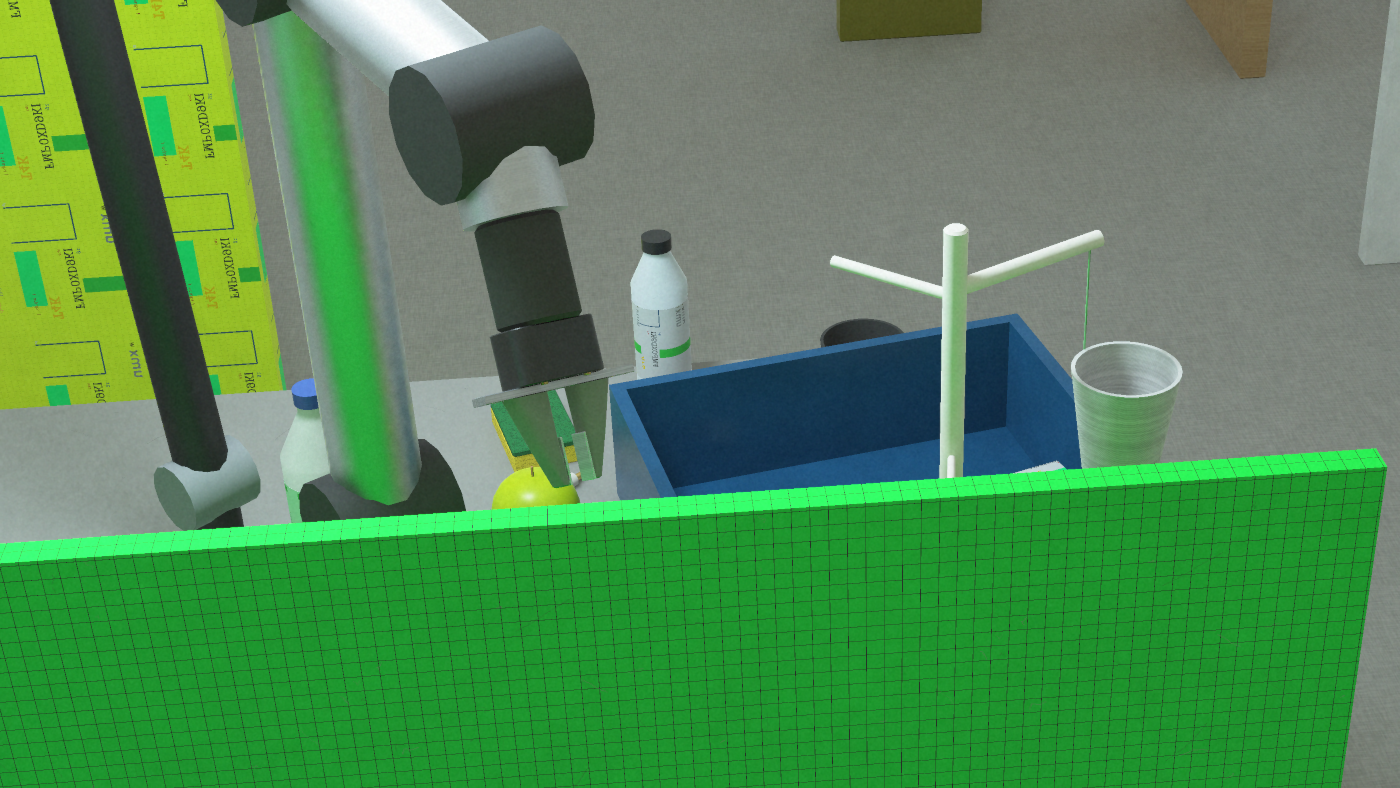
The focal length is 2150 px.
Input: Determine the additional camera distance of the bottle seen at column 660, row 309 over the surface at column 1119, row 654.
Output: Approx. 83 centimeters.
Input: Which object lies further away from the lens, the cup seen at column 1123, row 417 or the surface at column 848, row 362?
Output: The surface at column 848, row 362.
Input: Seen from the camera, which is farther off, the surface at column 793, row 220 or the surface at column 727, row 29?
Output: The surface at column 727, row 29.
